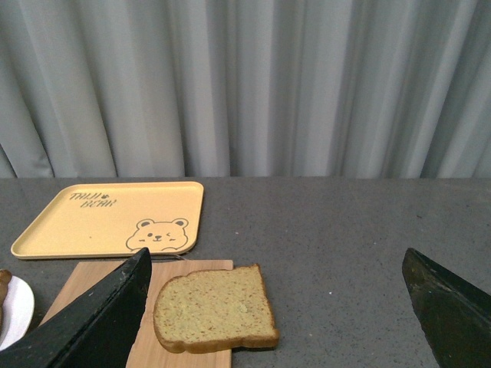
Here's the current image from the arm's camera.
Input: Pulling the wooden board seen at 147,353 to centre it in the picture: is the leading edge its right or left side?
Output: right
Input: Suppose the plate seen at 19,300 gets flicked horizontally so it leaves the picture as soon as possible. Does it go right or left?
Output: left
